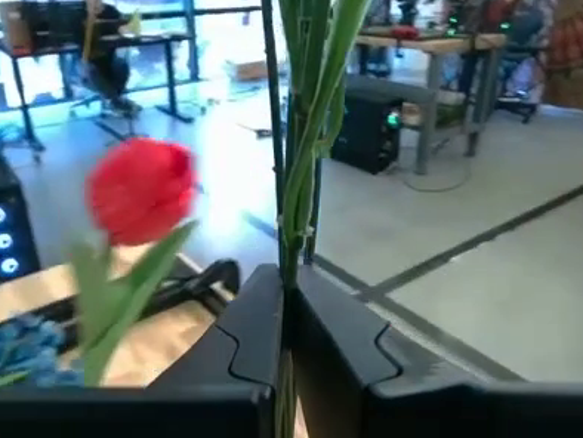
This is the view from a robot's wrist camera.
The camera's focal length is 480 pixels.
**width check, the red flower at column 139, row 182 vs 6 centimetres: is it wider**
no

